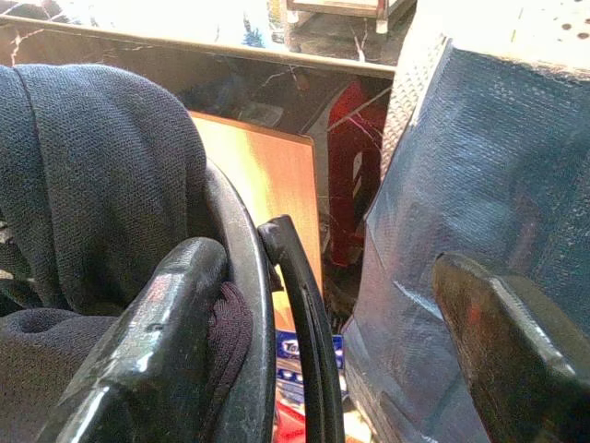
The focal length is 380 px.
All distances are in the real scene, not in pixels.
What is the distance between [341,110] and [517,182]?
22.1cm

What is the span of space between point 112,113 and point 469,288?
4.39 inches

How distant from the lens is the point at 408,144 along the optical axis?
1.048 ft

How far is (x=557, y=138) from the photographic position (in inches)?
8.16

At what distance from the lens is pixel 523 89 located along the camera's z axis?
202 mm

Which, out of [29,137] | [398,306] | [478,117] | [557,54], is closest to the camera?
[29,137]

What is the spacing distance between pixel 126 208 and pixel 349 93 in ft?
1.041

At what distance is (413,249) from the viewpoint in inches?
13.17

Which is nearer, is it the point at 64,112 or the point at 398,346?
the point at 64,112

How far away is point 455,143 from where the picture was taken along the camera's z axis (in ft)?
0.840

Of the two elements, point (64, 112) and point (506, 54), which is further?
point (506, 54)

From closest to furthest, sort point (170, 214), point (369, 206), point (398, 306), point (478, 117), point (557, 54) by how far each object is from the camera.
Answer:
1. point (170, 214)
2. point (557, 54)
3. point (478, 117)
4. point (398, 306)
5. point (369, 206)

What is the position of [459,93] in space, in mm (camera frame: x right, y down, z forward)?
(99, -80, 236)

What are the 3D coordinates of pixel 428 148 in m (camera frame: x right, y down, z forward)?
(0.096, -0.055, 0.285)

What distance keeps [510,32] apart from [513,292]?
0.572ft

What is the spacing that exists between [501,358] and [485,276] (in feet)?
0.052

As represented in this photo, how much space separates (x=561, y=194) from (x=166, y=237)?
0.221 m

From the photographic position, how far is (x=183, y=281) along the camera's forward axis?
7.2 centimetres

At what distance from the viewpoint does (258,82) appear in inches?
17.46

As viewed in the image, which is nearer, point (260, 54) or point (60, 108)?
point (60, 108)

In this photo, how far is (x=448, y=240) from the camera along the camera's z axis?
0.295 metres

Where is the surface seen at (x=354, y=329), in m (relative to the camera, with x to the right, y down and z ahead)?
(0.082, 0.170, 0.587)

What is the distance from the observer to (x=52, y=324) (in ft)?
0.348
